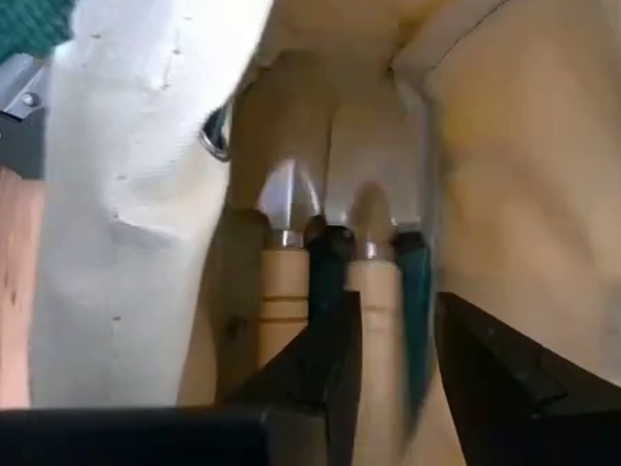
1. Please give distance of the spot at pixel 20,104 from the spot at pixel 155,237. In inches, please. Round it. Digits only.
5
2. Estimate how far from the lens the spot at pixel 524,450 is. In inches, please. Round it. Digits only.
2
3. Quick one: depth of the spot at pixel 20,104, in inches? Round it. Digits only.
7
4. How far from the spot at pixel 174,188 is the spot at pixel 24,400, in inches? Round it. Digits only.
6
5. What's the z-distance of the spot at pixel 24,400 from the camera, in inches? Round it. Digits only.
7
6. Would you say the spot at pixel 154,184 sits under 1.2 in away from the camera?
No
7. Can you tell if the spot at pixel 174,188 is more than 2 in away from the camera?
Yes
